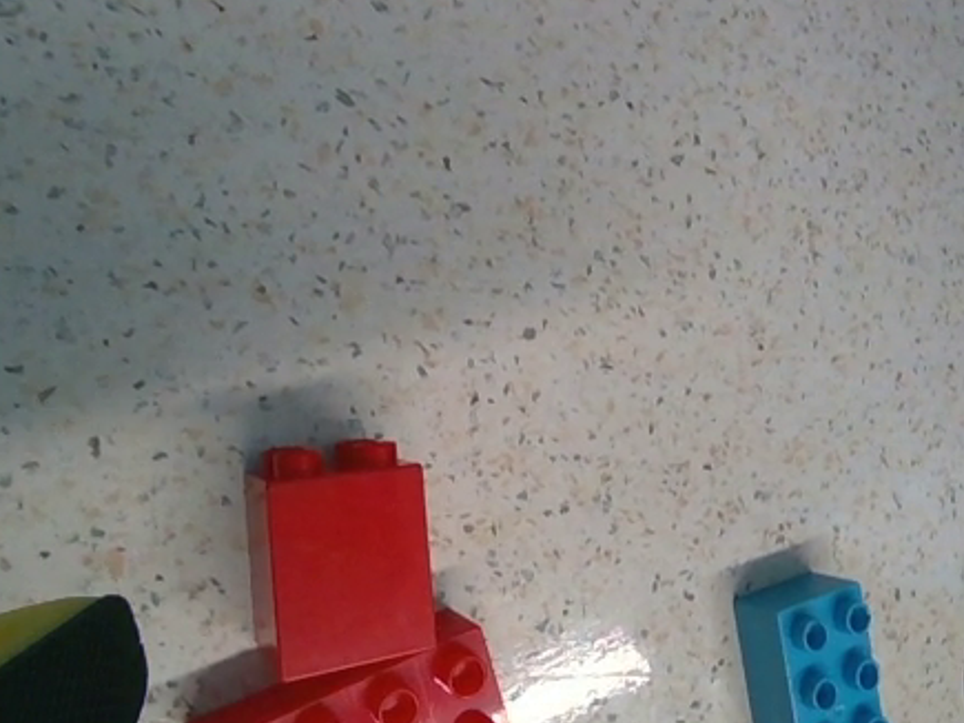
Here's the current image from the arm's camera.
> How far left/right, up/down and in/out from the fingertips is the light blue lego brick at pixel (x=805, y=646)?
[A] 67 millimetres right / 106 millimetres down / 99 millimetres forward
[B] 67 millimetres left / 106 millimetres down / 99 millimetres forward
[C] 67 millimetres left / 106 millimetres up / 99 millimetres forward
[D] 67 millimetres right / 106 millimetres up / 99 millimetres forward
A
